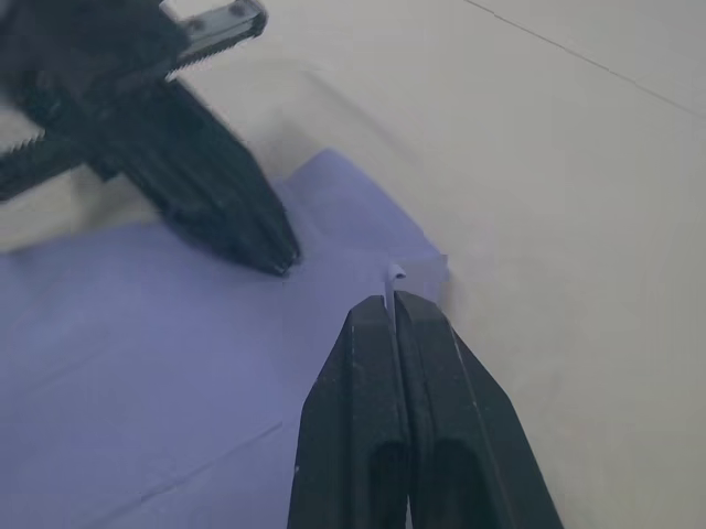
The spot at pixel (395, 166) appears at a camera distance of 7 inches.
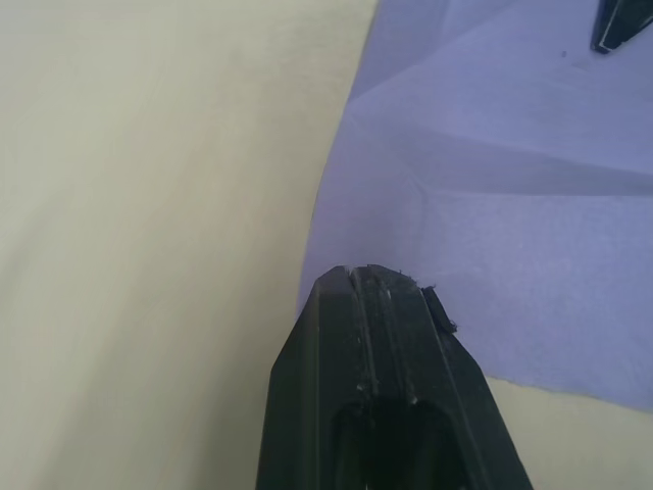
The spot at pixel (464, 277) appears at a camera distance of 4 inches.
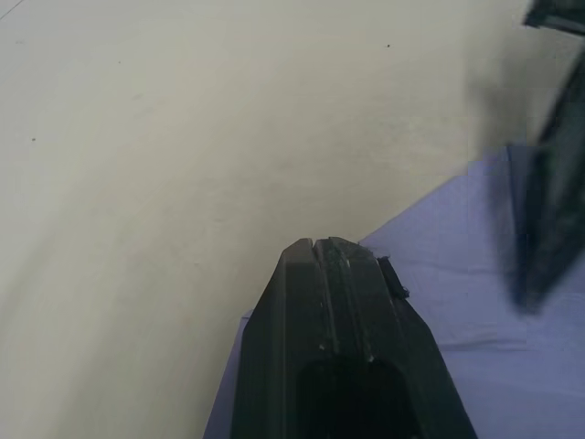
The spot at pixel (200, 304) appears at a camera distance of 4 inches.
